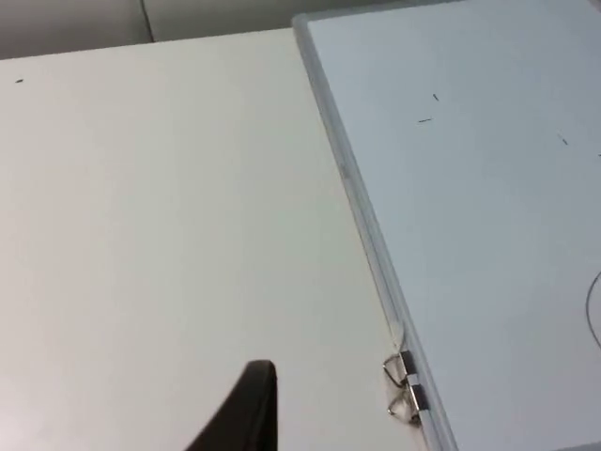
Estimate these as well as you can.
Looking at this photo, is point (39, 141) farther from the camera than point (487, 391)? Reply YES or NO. YES
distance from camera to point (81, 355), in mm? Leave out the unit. 440
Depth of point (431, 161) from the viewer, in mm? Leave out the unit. 562
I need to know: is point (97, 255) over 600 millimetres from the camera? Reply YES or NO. NO
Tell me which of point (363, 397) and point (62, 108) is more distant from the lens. point (62, 108)
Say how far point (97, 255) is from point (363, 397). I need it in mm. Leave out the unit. 260
